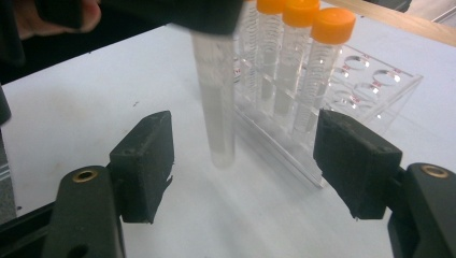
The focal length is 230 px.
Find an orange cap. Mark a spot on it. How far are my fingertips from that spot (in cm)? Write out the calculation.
Where the fingertips would meet: at (246, 142), depth ≈ 11.2 cm
Orange cap: at (332, 25), depth ≈ 11.8 cm
Forward = object depth - fingertip depth = 11.8 - 11.2 = 0.6 cm
Right of the fingertips ≈ 4.4 cm
Down from the fingertips ≈ -5.9 cm
Total distance = √(forward² + right² + down²) = √(0.6² + 4.4² + (-5.9)²) = 7.4 cm
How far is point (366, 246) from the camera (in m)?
0.160
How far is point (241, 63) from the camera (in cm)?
20.3
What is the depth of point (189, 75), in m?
0.294
